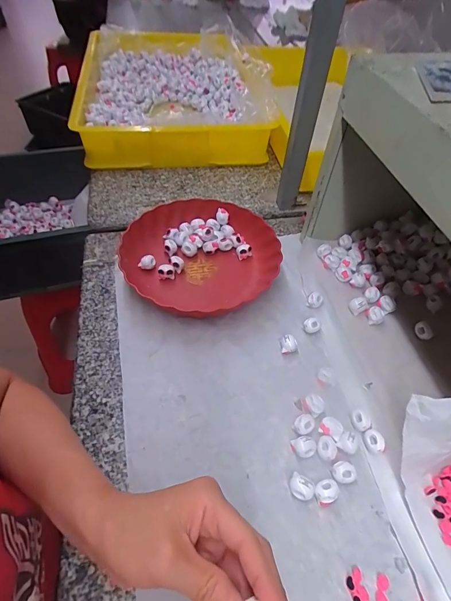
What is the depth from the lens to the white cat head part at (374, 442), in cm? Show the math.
Opposite edges: (374, 429), (374, 453)
True span across the view: about 2.8 cm
Span in pixels = 453 - 429 = 24 px
Focal length: about 340 px
Distance = focal length * true span / span in pixels = 340 * 2.8 / 24 = 39.7 cm
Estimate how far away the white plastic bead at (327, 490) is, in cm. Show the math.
Opposite edges: (327, 478), (327, 505)
True span across the view: about 2.8 cm
Span in pixels = 505 - 478 = 27 px
Distance = focal length * true span / span in pixels = 340 * 2.8 / 27 = 35.3 cm
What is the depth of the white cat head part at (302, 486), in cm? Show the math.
Opposite edges: (301, 474), (302, 501)
True span across the view: about 2.8 cm
Span in pixels = sqrt((302 - 301)^2 + (501 - 474)^2) = 27 px
Distance = focal length * true span / span in pixels = 340 * 2.8 / 27 = 35.3 cm
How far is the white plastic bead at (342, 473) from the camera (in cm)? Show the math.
Opposite edges: (331, 472), (356, 472)
True span across the view: about 2.7 cm
Span in pixels = 356 - 331 = 25 px
Distance = focal length * true span / span in pixels = 340 * 2.7 / 25 = 36.7 cm
